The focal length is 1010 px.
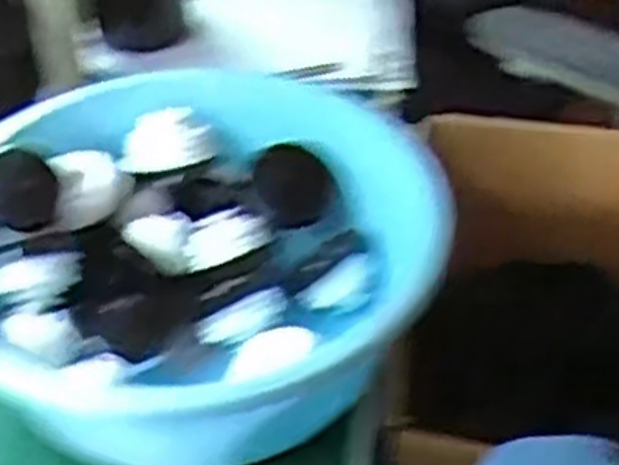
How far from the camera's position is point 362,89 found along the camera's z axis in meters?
1.085

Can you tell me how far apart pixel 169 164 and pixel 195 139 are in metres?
0.030

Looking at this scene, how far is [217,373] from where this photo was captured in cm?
77.6

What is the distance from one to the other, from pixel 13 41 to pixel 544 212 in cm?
56.3

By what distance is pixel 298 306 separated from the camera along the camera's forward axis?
794 mm

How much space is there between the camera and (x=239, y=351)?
759 mm

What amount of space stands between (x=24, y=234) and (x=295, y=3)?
2.170 feet

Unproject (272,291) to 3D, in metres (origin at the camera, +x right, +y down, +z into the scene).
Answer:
(-0.029, 0.045, 0.772)

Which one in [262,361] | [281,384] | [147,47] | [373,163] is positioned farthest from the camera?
[147,47]

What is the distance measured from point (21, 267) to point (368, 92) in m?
0.477

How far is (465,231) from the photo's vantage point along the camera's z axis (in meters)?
1.027

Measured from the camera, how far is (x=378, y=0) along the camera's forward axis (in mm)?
1256

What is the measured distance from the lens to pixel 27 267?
736 mm

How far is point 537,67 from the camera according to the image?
4.072ft

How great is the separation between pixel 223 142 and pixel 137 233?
4.24 inches

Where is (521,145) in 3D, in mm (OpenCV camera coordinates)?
(203, -83, 982)

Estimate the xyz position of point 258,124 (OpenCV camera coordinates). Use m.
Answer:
(-0.046, -0.096, 0.890)

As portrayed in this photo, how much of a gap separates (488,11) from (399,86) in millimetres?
190

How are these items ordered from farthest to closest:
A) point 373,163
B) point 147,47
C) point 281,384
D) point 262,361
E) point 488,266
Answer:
point 147,47, point 488,266, point 373,163, point 262,361, point 281,384

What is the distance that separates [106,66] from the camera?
115.1 cm

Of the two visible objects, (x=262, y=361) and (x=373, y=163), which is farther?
(x=373, y=163)

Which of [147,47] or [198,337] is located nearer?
[198,337]

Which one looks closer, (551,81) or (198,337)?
(198,337)
